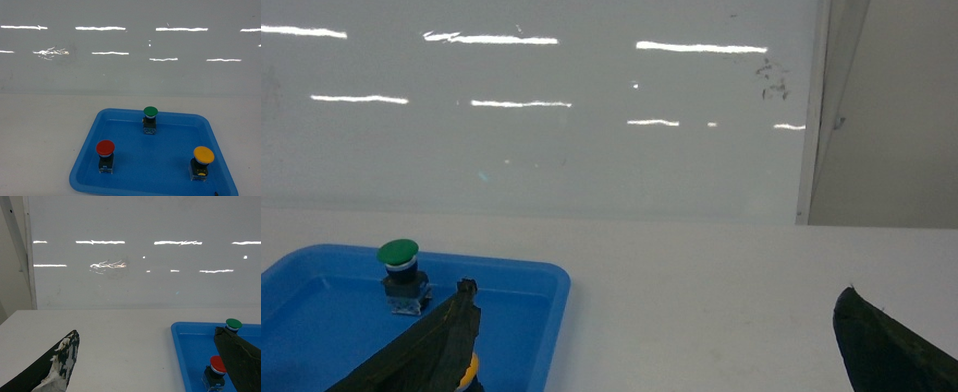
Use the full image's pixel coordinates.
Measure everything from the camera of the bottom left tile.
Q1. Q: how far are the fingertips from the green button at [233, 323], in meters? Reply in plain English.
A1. Distance from the claw tips to the green button at [233, 323] is estimated at 0.410m.

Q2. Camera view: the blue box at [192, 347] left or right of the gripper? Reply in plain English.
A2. In the photo, the blue box at [192, 347] is found to the right of the gripper.

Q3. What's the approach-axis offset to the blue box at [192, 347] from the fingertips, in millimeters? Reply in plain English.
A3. In the gripper's forward direction, the gap from the tips to the blue box at [192, 347] measures 240mm.

